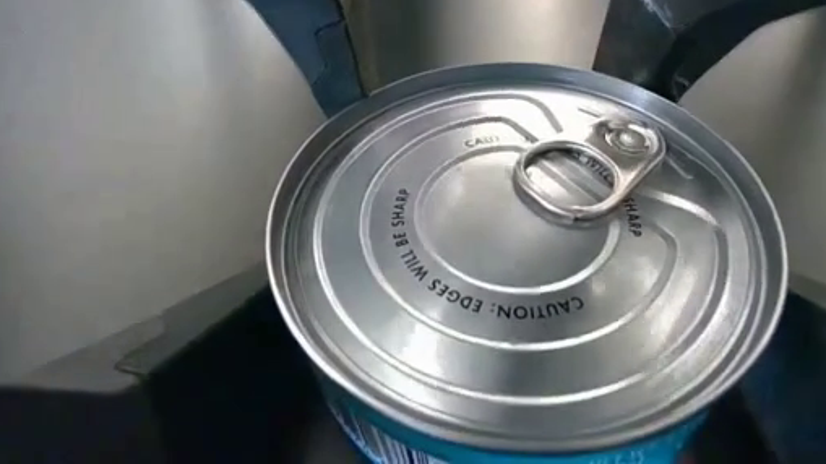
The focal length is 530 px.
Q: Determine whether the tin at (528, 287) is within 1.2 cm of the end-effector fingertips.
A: no
